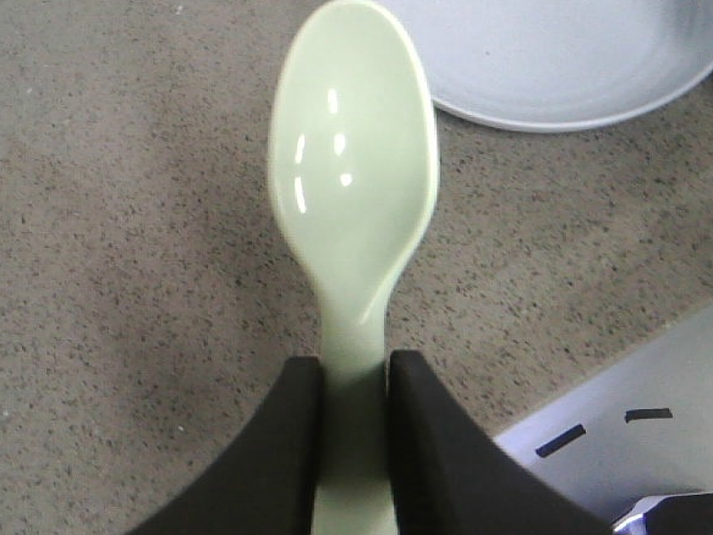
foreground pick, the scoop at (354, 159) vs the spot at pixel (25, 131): the scoop at (354, 159)
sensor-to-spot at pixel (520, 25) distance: 13.6 in
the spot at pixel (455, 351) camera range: 11.3 in
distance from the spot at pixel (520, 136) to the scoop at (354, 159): 9.3 in
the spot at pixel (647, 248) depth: 11.7 in
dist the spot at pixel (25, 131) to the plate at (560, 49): 12.5 in
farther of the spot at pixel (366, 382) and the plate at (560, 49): the plate at (560, 49)
